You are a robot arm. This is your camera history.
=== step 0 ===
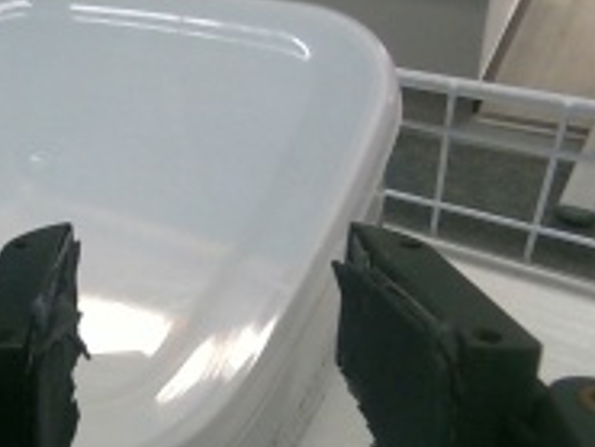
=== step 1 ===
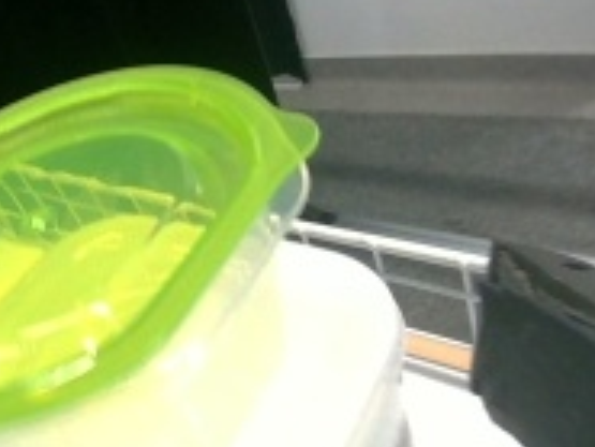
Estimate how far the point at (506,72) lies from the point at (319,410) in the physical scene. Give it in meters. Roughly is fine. ~1.7 meters
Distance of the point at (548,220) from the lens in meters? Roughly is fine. Its depth is about 1.4 meters.
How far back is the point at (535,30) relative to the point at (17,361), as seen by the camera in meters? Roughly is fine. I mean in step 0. Depth difference is 1.9 meters.
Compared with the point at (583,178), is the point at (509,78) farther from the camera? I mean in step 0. Yes.
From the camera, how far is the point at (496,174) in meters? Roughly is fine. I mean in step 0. 1.6 meters, roughly.
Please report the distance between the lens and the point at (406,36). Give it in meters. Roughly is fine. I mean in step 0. Its depth is about 1.7 meters.
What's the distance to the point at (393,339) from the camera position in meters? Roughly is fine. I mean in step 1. Depth: 0.2 meters.
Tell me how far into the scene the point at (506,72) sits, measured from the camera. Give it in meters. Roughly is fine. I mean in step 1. That's 1.8 meters.
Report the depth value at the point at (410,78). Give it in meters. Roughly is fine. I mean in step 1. The camera is 1.9 meters from the point at (410,78).
